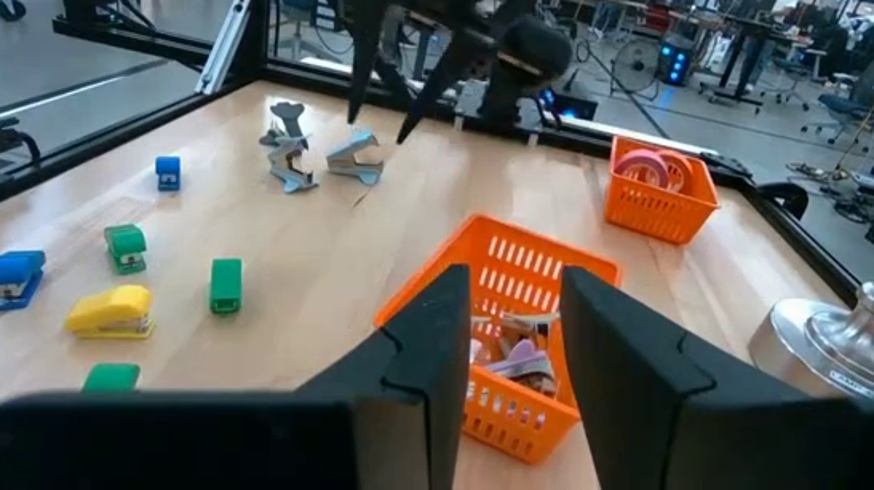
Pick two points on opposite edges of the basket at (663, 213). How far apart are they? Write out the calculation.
Real size ≈ 10.5 cm
Edges: (611, 178), (715, 210)
Size in the image = √((715 − 611)² + (210 − 178)²) = 109 px
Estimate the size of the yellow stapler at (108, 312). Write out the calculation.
Real size ≈ 3.8 cm
Edges: (71, 312), (147, 312)
Size in the image = 147 − 71 = 76 px
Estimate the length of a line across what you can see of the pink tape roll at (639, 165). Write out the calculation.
Real size ≈ 5.5 cm
Edges: (620, 158), (666, 173)
Size in the image = √((666 − 620)² + (173 − 158)²) = 48 px
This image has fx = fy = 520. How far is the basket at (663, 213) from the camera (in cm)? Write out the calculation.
Depth = focal length × real size / size in the image = 520 × 10.5 / 109 = 50.1 cm
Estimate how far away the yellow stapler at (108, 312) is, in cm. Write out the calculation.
Depth = focal length × real size / size in the image = 520 × 3.8 / 76 = 26.0 cm
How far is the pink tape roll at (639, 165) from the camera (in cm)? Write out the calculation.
Depth = focal length × real size / size in the image = 520 × 5.5 / 48 = 59.6 cm
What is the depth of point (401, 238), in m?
0.435
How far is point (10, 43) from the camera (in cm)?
255.5
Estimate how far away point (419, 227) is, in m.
0.458
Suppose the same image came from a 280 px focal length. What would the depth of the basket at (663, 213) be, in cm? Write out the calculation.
Depth = focal length × real size / size in the image = 280 × 10.5 / 109 = 27.0 cm
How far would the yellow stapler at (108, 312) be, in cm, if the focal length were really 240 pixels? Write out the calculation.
Depth = focal length × real size / size in the image = 240 × 3.8 / 76 = 12.0 cm
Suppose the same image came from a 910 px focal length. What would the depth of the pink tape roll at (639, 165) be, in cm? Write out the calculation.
Depth = focal length × real size / size in the image = 910 × 5.5 / 48 = 104.3 cm
